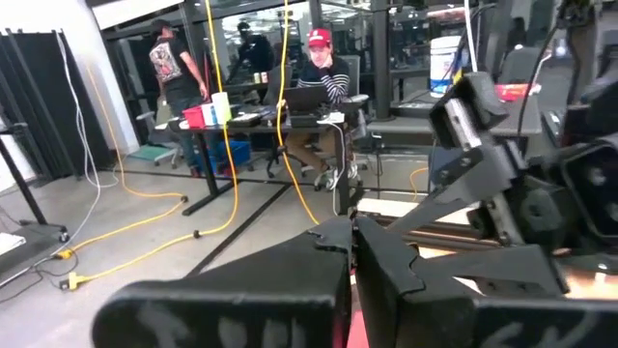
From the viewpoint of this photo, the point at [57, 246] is 2.26 meters away.
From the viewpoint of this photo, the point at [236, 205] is 2.58 meters away.
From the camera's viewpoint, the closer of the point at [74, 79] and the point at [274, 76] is the point at [274, 76].
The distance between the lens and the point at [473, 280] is 0.18 meters.
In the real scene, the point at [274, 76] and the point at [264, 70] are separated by 1.07 meters, point to point.
